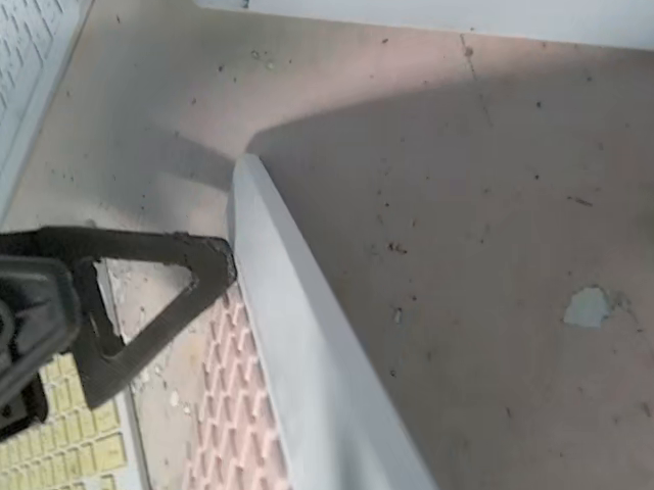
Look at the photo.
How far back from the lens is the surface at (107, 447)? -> 35.1 cm.
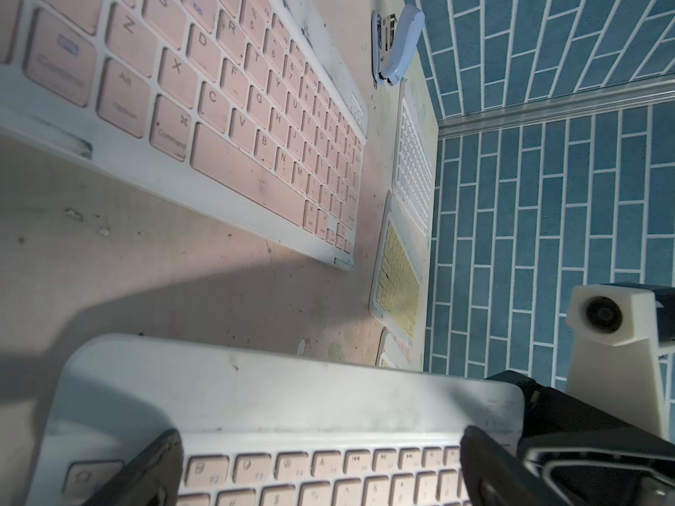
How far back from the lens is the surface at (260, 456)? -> 10.1 cm.
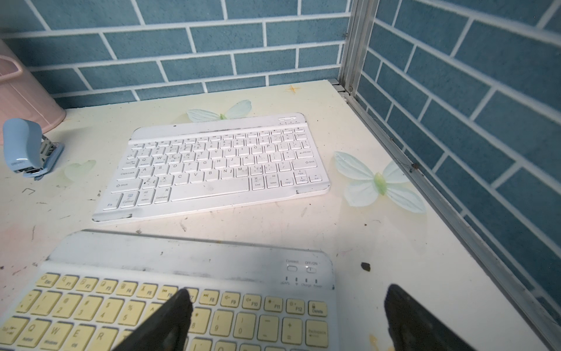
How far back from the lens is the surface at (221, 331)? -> 14.1 cm.
